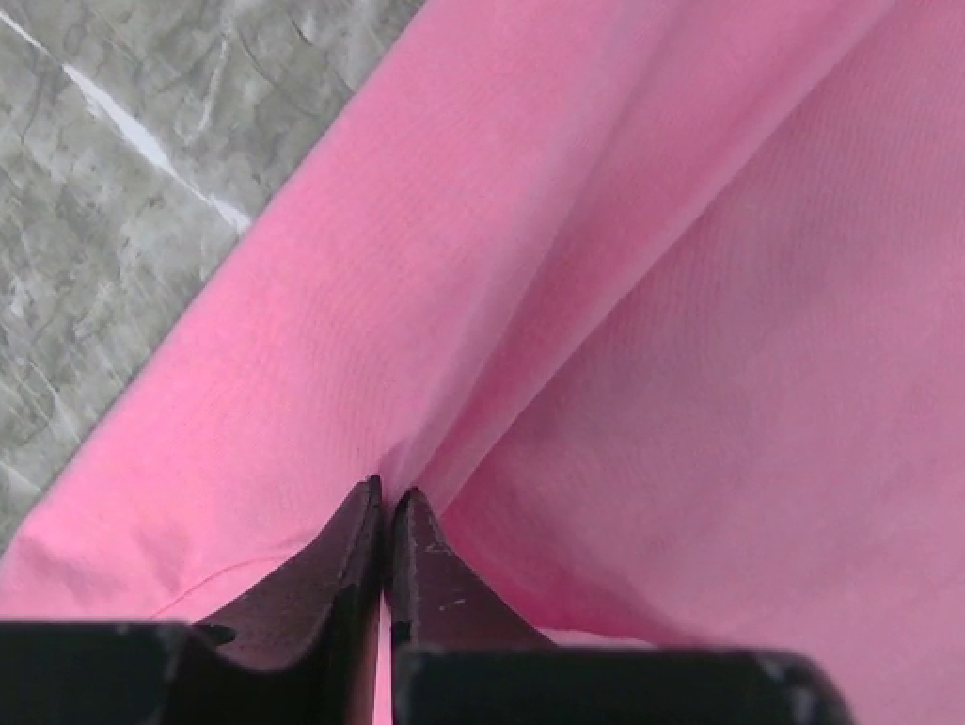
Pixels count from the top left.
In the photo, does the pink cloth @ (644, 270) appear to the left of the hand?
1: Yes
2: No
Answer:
2
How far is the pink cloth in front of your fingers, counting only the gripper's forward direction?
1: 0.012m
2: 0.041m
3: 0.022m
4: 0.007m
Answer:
2
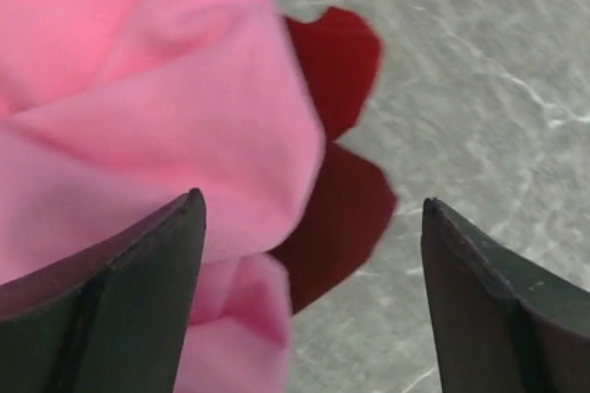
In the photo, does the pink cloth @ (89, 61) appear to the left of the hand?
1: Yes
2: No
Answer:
1
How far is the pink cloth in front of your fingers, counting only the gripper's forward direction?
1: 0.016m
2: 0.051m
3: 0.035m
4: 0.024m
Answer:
2
